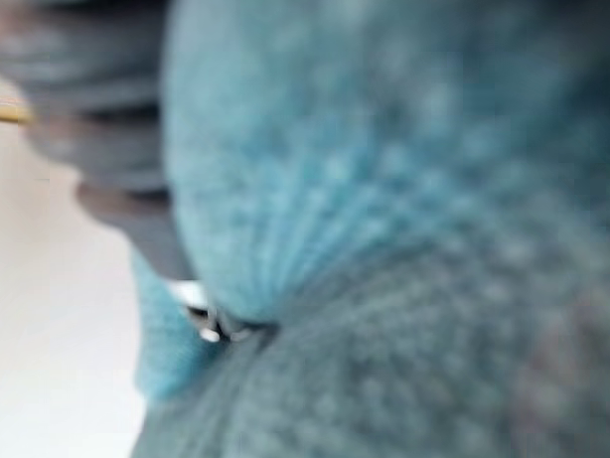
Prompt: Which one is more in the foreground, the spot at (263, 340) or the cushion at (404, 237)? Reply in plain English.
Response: Depth-wise, of the spot at (263, 340) and the cushion at (404, 237), the nearer is the cushion at (404, 237).

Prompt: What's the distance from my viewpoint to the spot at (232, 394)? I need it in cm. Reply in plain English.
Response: The spot at (232, 394) is at a depth of 6.3 cm.

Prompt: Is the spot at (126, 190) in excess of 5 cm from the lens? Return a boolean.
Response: True

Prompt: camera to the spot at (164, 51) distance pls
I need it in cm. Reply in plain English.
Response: The spot at (164, 51) is at a depth of 4.9 cm.

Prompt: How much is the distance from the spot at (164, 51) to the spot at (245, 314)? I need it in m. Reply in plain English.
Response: The 3D distance between the spot at (164, 51) and the spot at (245, 314) comes to 0.056 m.

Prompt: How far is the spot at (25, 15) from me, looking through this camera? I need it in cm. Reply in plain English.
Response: The spot at (25, 15) is at a depth of 3.7 cm.

